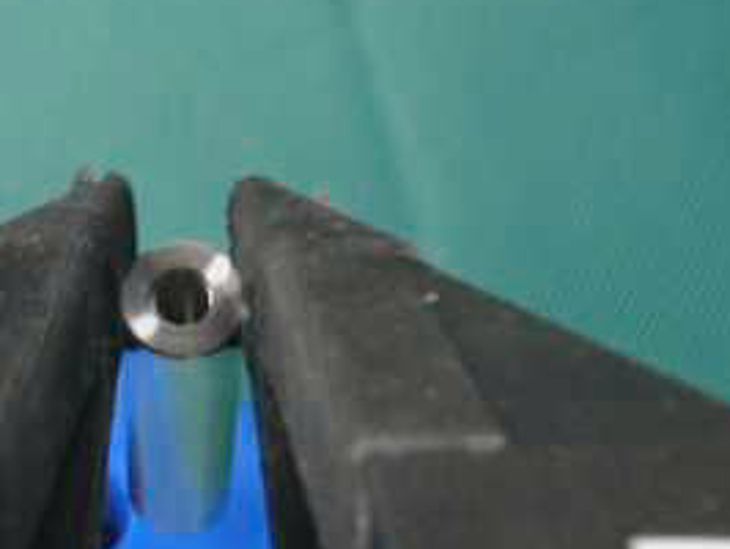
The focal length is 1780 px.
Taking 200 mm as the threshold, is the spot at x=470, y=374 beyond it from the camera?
No
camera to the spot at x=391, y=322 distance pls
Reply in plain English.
The depth is 106 mm.
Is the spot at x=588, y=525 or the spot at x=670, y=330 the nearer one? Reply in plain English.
The spot at x=588, y=525 is the nearer one.
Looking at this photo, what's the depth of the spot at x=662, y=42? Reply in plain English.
Roughly 309 mm from the viewpoint.
